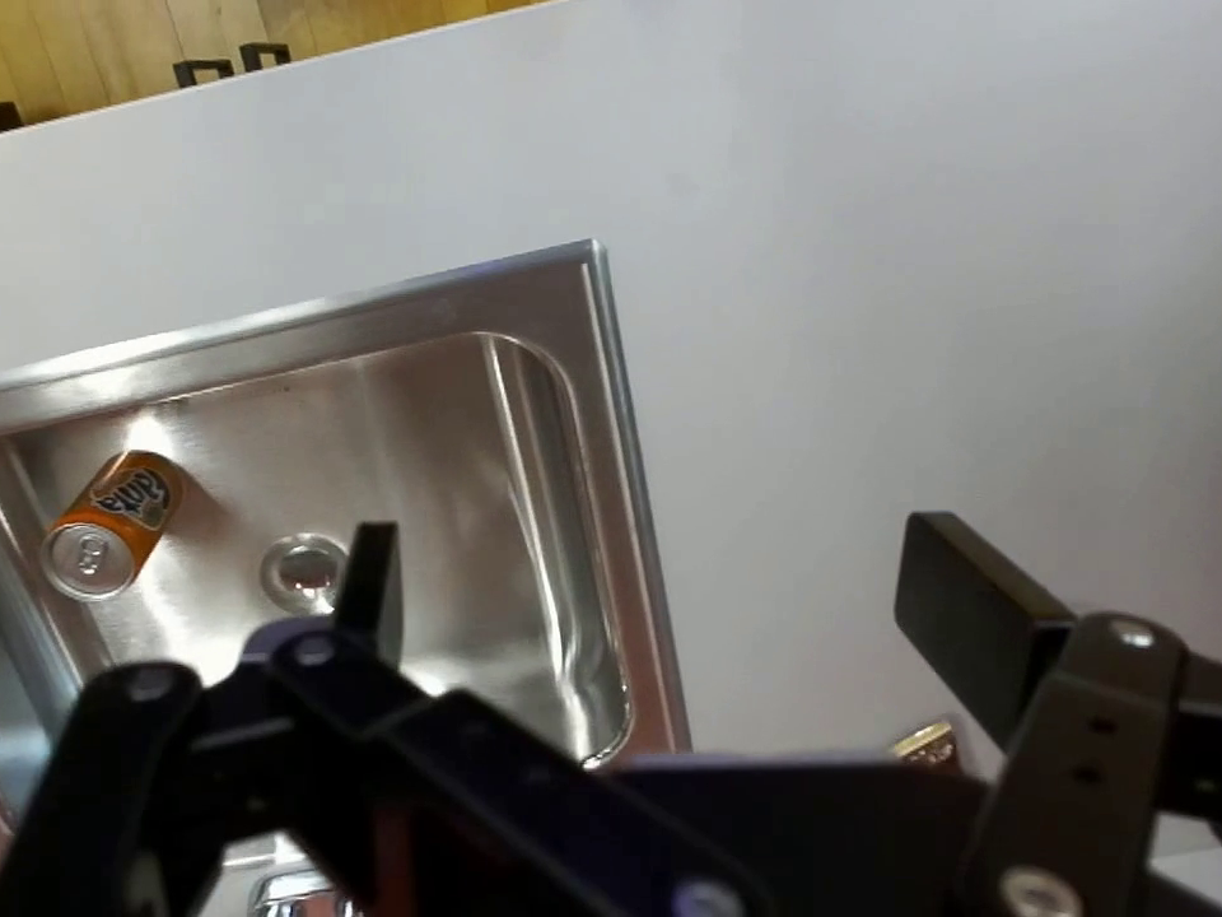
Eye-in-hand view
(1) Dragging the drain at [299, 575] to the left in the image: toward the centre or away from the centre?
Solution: away from the centre
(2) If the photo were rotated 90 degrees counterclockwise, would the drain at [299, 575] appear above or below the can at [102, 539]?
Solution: above
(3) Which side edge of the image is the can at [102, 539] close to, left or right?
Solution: left
